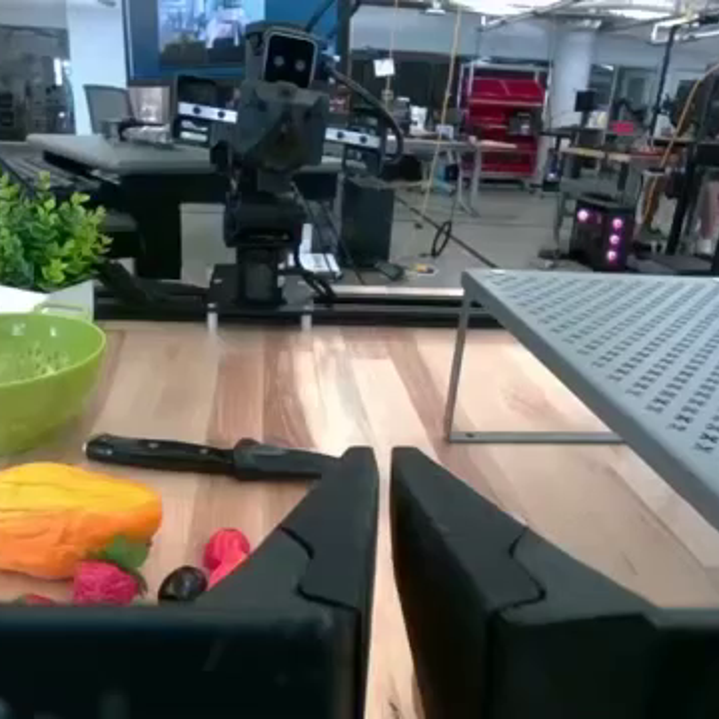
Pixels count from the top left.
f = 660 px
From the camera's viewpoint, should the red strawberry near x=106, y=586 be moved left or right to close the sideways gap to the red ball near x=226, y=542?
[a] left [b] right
[b] right

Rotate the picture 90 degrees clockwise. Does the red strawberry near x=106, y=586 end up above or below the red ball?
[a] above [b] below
[a] above

